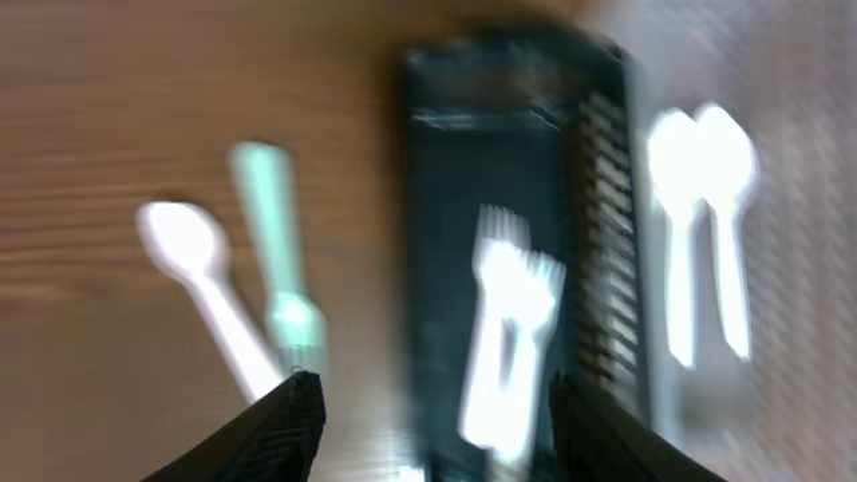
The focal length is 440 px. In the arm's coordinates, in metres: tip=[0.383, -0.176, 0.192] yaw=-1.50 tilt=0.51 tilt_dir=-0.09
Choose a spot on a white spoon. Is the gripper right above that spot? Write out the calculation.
White spoon: pixel (727, 153)
Spot straight below the gripper: (401, 304)
Offset right in the image ≈ 0.238 m
Offset up in the image ≈ 0.111 m
Image right, in the arm's axes = (cos(yaw), sin(yaw)) = (cos(-1.50), sin(-1.50)) = (0.071, -0.997)
Image up, in the arm's axes = (-sin(yaw), cos(yaw)) = (0.997, 0.071)
Move = offset right × image right + offset up × image up = 0.238 × (0.071, -0.997) + 0.111 × (0.997, 0.071) = (0.128, -0.229) m
Goal = tip + move = (0.383, -0.176) + (0.128, -0.229) = (0.511, -0.405) m
Length of the move = √(0.128² + (-0.229)²) = 0.262 m
Lined up (within 0.02 m)? 0.262 ≥ 0.02, so no
